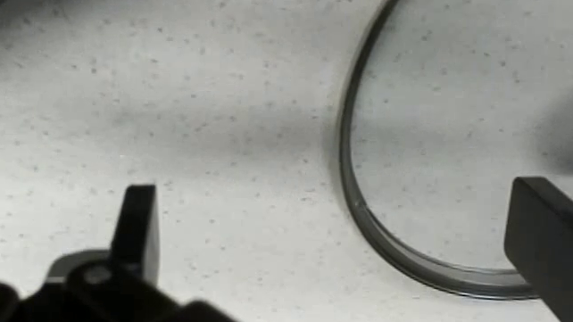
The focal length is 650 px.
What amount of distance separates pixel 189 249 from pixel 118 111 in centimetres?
9.7

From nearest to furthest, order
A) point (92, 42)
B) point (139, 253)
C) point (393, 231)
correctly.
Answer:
point (139, 253)
point (92, 42)
point (393, 231)

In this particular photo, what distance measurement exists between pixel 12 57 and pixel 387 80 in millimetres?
174

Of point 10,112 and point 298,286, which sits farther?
point 298,286

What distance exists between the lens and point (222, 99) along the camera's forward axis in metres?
0.306

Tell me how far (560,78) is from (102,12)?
8.94 inches

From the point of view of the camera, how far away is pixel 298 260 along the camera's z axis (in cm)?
38.1

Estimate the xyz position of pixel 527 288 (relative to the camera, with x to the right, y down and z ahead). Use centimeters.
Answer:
(14.6, 7.8, 42.4)

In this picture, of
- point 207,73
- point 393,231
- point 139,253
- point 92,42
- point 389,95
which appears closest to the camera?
point 139,253

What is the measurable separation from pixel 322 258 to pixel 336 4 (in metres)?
0.156

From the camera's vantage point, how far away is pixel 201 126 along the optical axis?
31.2 cm

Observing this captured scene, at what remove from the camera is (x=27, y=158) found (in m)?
0.301

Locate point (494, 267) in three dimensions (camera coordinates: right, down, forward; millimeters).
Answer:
(125, 64, 419)

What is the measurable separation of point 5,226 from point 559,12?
0.948 ft

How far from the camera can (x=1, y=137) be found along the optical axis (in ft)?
0.957

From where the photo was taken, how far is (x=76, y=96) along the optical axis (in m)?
0.288

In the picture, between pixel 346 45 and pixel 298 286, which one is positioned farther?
pixel 298 286

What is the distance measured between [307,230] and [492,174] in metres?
0.105

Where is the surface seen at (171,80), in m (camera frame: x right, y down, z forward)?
(-0.053, -0.037, 0.294)

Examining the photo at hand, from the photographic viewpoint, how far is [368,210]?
1.198 ft

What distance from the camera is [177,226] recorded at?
0.347 metres

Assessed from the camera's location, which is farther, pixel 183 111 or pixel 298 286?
pixel 298 286

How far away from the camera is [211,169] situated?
0.329 m
